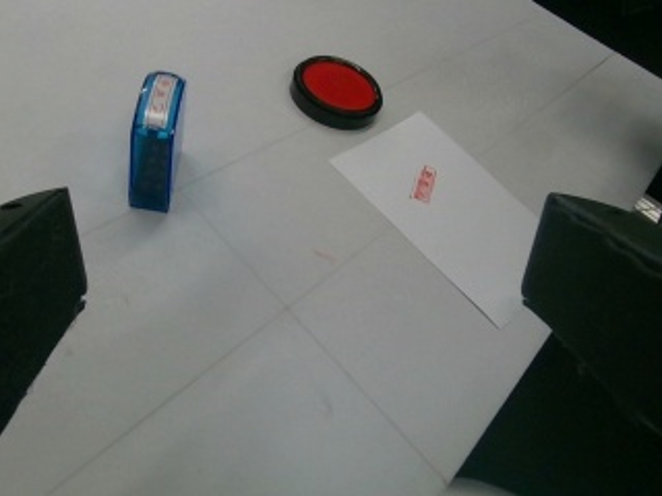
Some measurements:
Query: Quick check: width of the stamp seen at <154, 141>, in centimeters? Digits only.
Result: 2.2
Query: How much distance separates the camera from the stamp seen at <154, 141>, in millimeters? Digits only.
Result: 207
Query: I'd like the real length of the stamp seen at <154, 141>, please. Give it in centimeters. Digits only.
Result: 7.0
